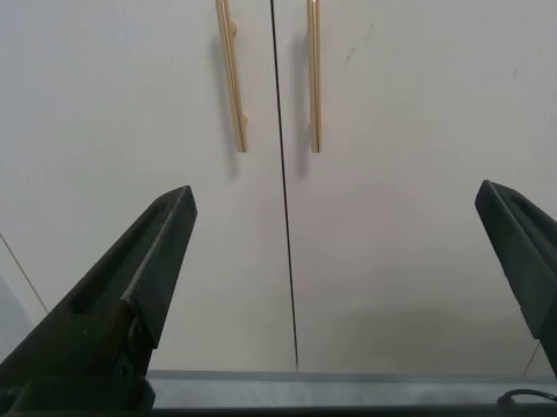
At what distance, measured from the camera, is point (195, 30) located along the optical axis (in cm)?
37.7

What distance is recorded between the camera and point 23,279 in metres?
0.589

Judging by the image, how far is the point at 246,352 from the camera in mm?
677

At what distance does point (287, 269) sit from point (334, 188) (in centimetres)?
15.4

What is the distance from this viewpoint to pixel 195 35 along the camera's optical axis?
1.243 ft

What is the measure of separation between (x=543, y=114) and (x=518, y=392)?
0.615m

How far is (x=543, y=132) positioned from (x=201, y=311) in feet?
1.761

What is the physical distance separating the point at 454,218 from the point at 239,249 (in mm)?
294

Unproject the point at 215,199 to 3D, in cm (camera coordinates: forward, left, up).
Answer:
(49.1, 8.0, 1.1)

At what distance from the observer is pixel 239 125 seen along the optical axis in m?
0.409

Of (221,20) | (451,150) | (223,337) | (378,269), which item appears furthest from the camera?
(223,337)

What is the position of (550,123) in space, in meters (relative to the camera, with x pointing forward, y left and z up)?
(0.395, -0.303, 0.096)

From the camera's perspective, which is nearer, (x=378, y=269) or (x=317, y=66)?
(x=317, y=66)

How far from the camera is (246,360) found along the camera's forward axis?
69.4 cm

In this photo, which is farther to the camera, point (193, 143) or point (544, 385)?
point (544, 385)

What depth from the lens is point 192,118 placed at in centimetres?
43.0

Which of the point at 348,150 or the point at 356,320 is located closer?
the point at 348,150

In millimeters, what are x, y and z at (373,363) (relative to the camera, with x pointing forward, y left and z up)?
(675, -173, -284)

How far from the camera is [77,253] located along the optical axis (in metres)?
0.555

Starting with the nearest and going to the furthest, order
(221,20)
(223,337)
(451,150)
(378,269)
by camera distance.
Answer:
1. (221,20)
2. (451,150)
3. (378,269)
4. (223,337)

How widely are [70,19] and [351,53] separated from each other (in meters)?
0.274

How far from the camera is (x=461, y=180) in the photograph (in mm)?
446

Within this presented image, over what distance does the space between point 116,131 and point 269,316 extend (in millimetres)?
358
